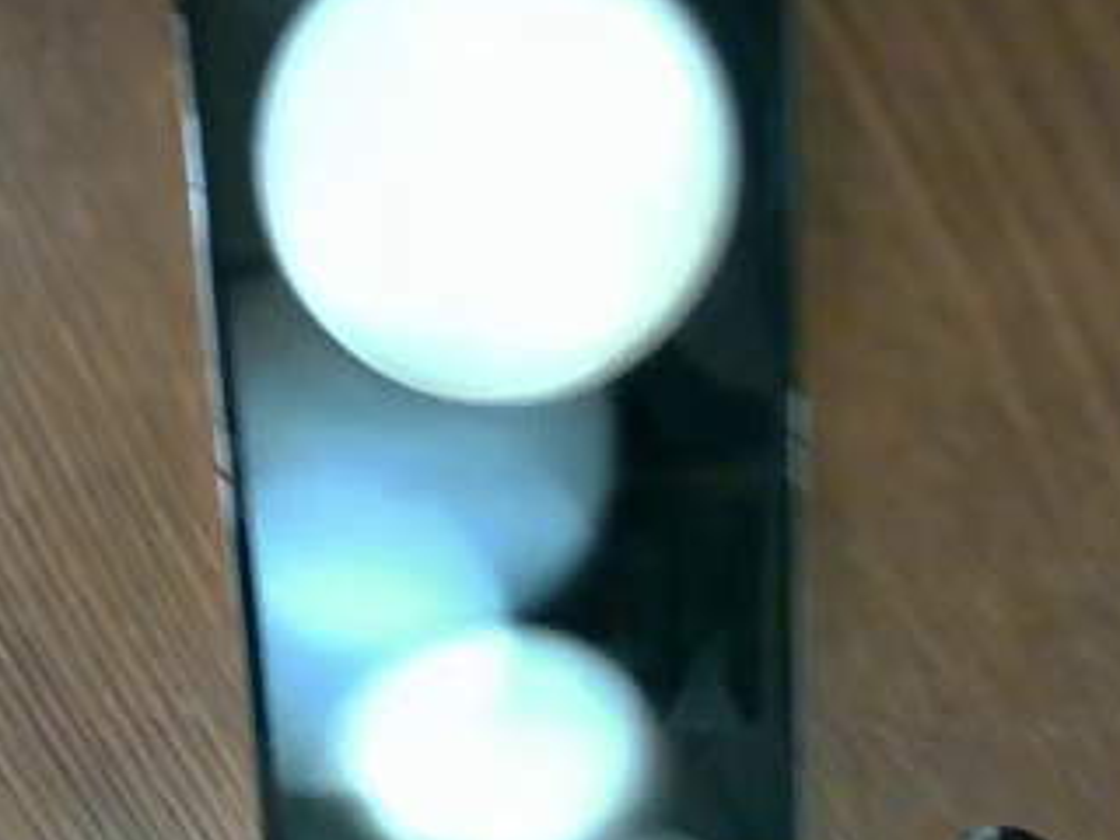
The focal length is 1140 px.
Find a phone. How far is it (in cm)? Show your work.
Location: (488, 36)
Endpoints: (223, 451), (800, 425)
Apparent size = √((800 - 223)² + (451 - 425)²) = 578 px
Actual size ≈ 7.5 cm
Distance from the camera = focal length · actual size / apparent size = 1140 · 7.5 / 578 = 14.8 cm
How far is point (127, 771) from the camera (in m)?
0.162
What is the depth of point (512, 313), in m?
0.144
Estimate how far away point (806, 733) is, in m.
0.159
